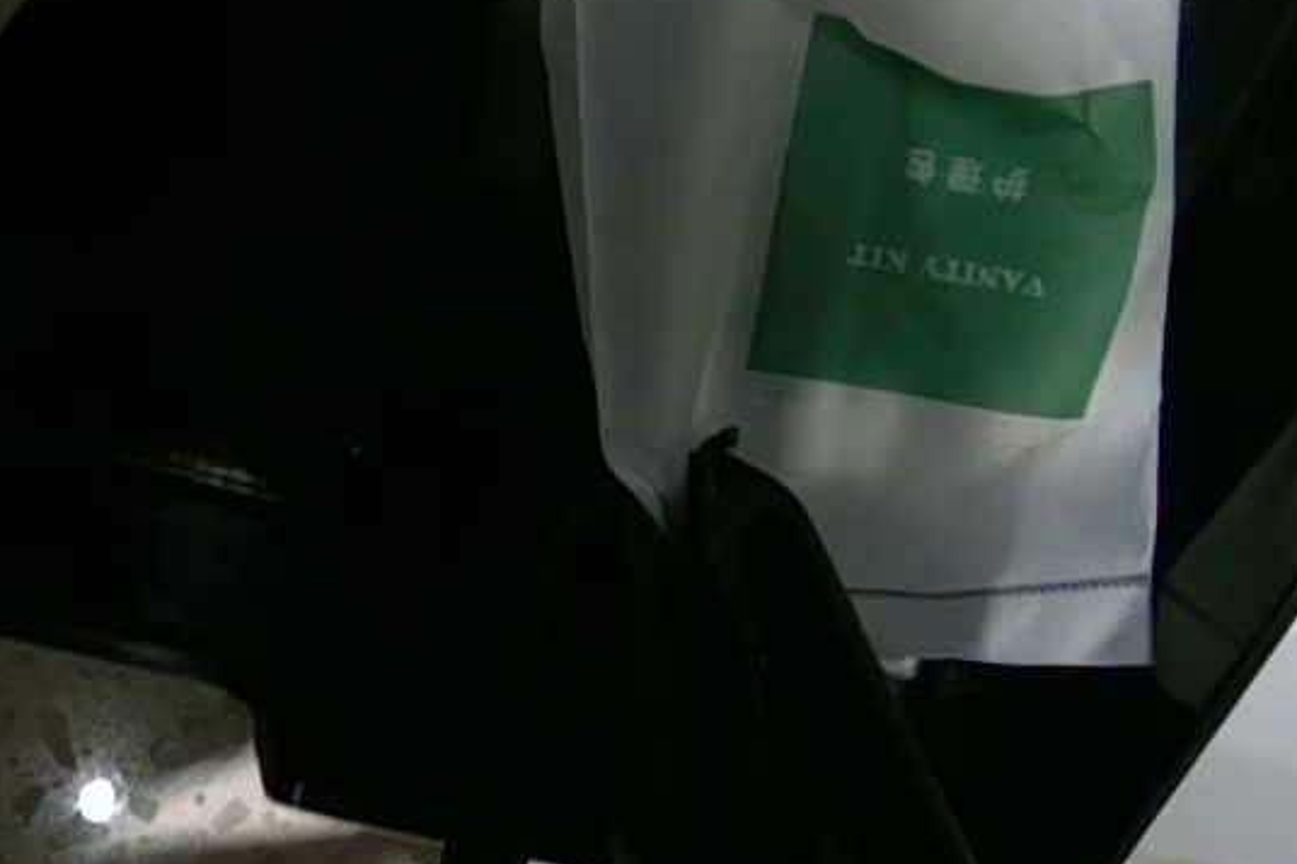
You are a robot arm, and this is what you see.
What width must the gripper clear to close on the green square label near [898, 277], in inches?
1.3in
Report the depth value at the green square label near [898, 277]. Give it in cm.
13.4cm
